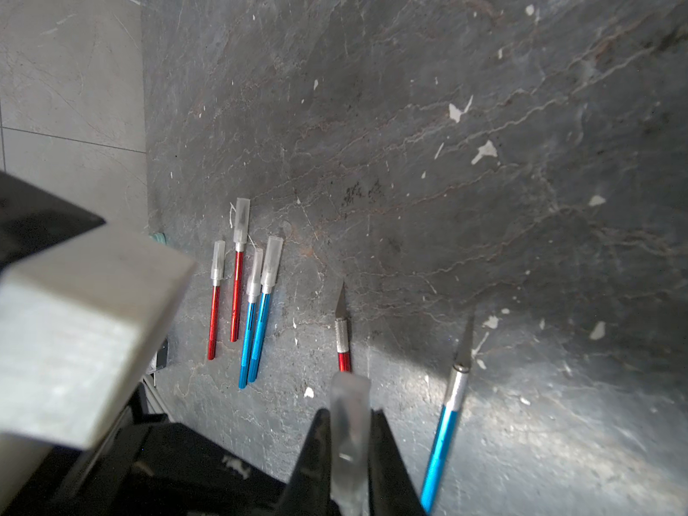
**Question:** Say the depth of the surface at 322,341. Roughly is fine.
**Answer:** 9in

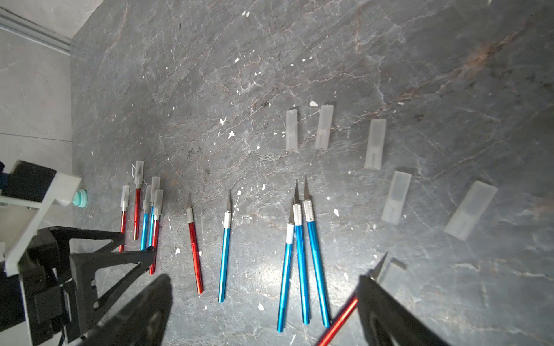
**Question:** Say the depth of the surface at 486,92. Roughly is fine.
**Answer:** 5in

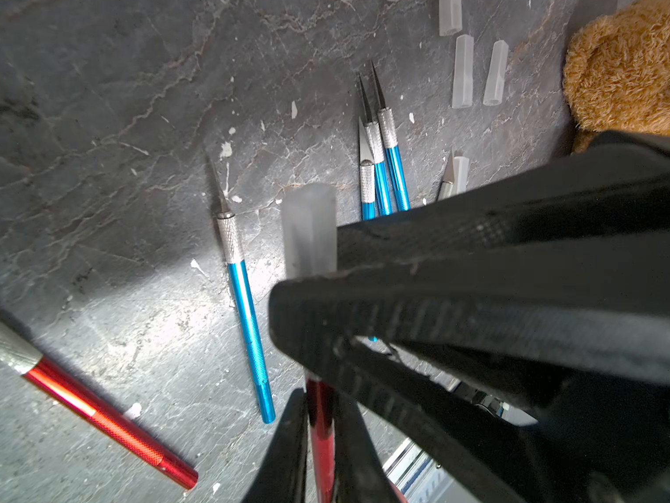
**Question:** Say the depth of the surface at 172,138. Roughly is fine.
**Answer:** 4in

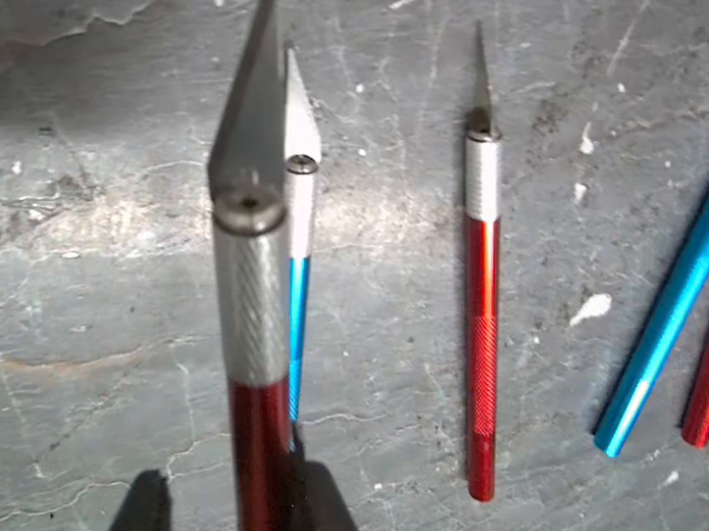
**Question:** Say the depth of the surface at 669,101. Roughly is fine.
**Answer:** 7in

